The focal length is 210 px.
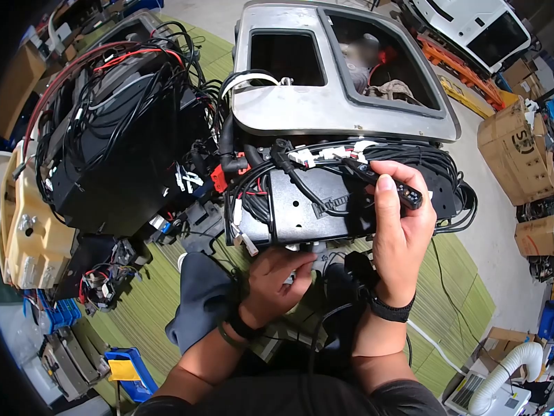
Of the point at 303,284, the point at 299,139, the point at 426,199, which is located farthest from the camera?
the point at 299,139

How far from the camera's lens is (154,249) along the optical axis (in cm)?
79.2

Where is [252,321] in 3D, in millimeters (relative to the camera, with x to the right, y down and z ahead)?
(-37, 155, 263)

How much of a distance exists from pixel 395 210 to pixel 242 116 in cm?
19.0

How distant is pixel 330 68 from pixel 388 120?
0.117m

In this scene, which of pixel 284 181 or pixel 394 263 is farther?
pixel 284 181

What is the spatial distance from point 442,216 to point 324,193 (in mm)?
187

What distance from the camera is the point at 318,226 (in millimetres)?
217

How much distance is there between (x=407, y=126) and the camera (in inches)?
10.05

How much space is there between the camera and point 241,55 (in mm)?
254

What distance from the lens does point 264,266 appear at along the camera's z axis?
24.3 cm

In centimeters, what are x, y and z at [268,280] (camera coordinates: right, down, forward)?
(-1.1, 8.1, 23.1)

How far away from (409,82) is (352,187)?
0.349 m

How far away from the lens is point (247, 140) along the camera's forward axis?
10.50 inches

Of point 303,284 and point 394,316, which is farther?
point 303,284

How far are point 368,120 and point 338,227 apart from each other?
0.154m

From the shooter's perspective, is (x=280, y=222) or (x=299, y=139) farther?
(x=299, y=139)

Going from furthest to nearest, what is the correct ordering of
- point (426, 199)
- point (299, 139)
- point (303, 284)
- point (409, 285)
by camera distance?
point (299, 139)
point (303, 284)
point (409, 285)
point (426, 199)

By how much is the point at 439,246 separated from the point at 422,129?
90.9cm

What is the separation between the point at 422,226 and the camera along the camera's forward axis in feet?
0.467

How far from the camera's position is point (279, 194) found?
8.64 inches

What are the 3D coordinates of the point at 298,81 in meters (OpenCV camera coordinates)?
(0.037, -0.259, 0.380)

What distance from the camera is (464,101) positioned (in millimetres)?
1077
